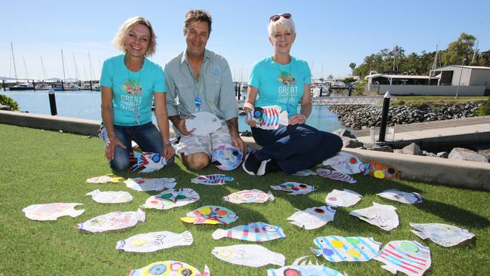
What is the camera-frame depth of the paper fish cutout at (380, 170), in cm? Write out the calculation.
Edge pixels: (364, 166), (401, 176)
True span across the line of sight ≈ 35.8 cm
Span in the image = √((401 − 364)² + (176 − 166)²) = 38 px
Focal length ≈ 300 px
Distance = focal length × true span / span in the image = 300 × 35.8 / 38 = 282.6 cm
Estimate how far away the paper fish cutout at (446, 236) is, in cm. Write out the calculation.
Edge pixels: (409, 223), (474, 236)
True span across the line of sight ≈ 40.1 cm
Span in the image = √((474 − 409)² + (236 − 223)²) = 66 px
Distance = focal length × true span / span in the image = 300 × 40.1 / 66 = 182.3 cm
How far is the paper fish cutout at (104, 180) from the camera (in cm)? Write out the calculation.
Edge pixels: (85, 180), (123, 178)
True span across the line of sight ≈ 33.4 cm
Span in the image = √((123 − 85)² + (180 − 178)²) = 38 px
Distance = focal length × true span / span in the image = 300 × 33.4 / 38 = 263.7 cm
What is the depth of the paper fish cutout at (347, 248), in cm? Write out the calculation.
Edge pixels: (314, 250), (380, 250)
True span across the line of sight ≈ 35.8 cm
Span in the image = 380 − 314 = 66 px
Distance = focal length × true span / span in the image = 300 × 35.8 / 66 = 162.7 cm
